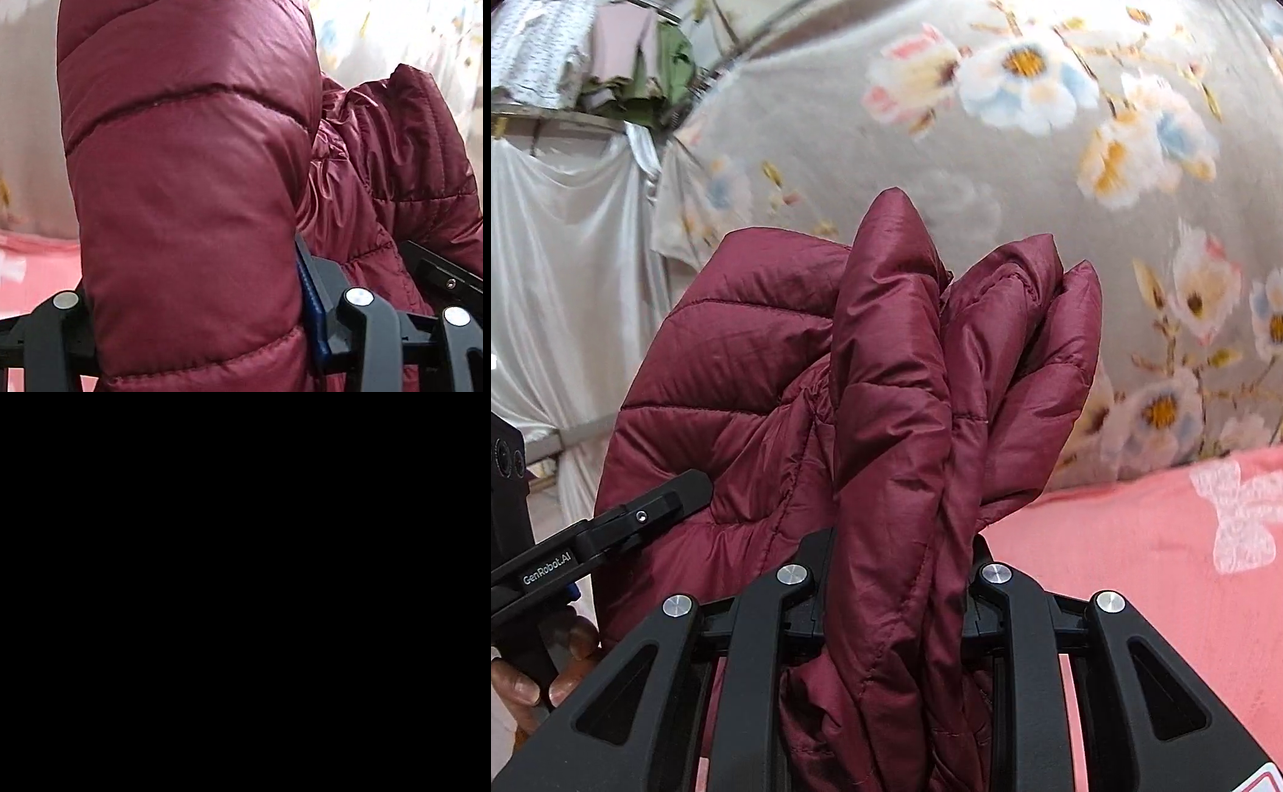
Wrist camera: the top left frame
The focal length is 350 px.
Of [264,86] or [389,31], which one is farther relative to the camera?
[389,31]

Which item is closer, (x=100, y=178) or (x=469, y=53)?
(x=100, y=178)

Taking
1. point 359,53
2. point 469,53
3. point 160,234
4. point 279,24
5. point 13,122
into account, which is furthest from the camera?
point 469,53

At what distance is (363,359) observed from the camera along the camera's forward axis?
2.37 inches

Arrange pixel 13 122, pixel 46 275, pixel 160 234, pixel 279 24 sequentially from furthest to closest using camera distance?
pixel 46 275 > pixel 13 122 > pixel 279 24 > pixel 160 234

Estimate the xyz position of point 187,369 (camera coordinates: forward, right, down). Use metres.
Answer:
(0.068, -0.011, 0.038)

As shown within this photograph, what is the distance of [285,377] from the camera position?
7.4 centimetres

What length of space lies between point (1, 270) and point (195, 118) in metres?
0.634

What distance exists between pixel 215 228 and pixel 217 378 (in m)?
0.034

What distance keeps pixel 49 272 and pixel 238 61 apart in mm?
640

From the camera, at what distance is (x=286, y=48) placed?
0.096 metres

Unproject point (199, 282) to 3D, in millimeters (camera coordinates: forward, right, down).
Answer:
(71, -9, 19)

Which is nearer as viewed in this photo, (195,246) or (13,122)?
(195,246)

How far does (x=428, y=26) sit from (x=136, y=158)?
3.764 feet

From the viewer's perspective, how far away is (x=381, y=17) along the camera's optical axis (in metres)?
0.773

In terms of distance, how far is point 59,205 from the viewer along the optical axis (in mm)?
586

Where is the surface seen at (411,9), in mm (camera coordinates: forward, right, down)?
(829, 527, -529)

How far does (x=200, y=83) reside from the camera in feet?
0.261

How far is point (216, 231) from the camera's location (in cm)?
7.5

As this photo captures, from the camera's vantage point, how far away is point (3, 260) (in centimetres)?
54.0

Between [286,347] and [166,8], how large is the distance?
3.74 inches

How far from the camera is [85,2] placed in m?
0.090
